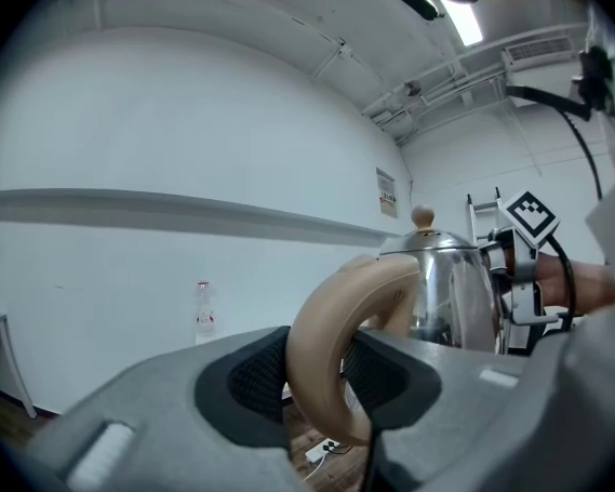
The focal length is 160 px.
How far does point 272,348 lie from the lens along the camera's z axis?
0.085 metres

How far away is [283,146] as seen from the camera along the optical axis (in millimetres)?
1021

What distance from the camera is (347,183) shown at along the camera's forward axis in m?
1.347

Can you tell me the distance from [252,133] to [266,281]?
95.5 centimetres

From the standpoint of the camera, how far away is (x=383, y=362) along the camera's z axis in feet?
0.216

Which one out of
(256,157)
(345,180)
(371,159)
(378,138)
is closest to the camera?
(256,157)

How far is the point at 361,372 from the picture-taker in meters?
0.081

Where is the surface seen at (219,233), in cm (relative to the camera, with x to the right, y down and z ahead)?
(-51.6, -7.8, 90.7)

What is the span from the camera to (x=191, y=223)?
0.822 metres

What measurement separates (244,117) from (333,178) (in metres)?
0.780

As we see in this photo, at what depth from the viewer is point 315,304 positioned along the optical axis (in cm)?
9.4

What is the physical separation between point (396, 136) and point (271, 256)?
2.682m

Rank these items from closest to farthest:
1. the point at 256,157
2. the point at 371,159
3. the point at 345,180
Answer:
the point at 256,157 → the point at 345,180 → the point at 371,159

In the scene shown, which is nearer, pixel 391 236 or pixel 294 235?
pixel 294 235

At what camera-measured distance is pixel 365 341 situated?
0.272 ft

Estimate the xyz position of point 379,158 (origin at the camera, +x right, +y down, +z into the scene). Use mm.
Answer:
(881, -1094, 1775)

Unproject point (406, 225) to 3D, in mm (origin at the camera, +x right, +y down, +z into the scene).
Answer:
(1330, -285, 1964)

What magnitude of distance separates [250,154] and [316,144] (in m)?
0.579

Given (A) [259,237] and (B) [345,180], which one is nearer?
(A) [259,237]

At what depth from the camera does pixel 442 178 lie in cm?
178.6

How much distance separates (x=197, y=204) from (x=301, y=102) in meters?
1.208

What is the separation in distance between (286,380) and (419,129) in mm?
3141

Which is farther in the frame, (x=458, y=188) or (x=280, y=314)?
(x=458, y=188)
